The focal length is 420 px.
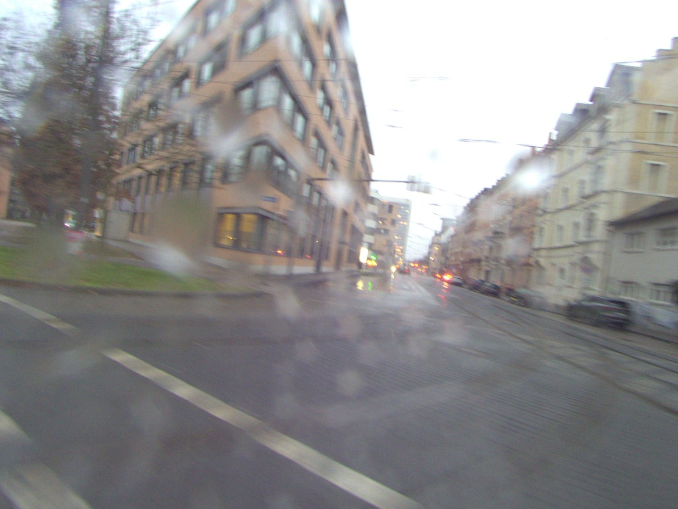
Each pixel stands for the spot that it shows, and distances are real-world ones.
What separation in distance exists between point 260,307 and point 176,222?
22.5 m

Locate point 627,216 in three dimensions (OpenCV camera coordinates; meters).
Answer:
(20.02, -2.52, 28.27)

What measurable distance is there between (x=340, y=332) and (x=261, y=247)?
1410 centimetres

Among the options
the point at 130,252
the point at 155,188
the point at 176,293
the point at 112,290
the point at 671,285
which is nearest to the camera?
the point at 112,290

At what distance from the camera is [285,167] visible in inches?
990

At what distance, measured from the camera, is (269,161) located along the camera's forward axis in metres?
22.3

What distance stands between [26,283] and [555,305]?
127ft

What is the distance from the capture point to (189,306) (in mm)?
9895

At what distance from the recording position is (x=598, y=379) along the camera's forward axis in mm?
7648

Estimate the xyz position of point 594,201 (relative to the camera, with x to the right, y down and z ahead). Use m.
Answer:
(19.77, -3.94, 31.64)

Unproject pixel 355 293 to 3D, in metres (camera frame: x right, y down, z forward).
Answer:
(0.84, 1.89, 20.87)

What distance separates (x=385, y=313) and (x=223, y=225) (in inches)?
560

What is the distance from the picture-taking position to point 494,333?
12238mm

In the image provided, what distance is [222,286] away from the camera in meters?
14.5

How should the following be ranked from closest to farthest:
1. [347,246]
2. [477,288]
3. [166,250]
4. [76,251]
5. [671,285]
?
[76,251] → [671,285] → [166,250] → [477,288] → [347,246]

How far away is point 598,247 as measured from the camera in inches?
1192

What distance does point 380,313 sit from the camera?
43.9ft

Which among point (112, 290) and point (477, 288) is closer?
point (112, 290)

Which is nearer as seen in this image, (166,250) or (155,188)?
(166,250)

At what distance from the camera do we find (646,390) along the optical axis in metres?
7.20

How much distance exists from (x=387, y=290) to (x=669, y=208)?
17.2 m

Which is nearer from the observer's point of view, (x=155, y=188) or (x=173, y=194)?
(x=173, y=194)

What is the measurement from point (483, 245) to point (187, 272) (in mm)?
65050
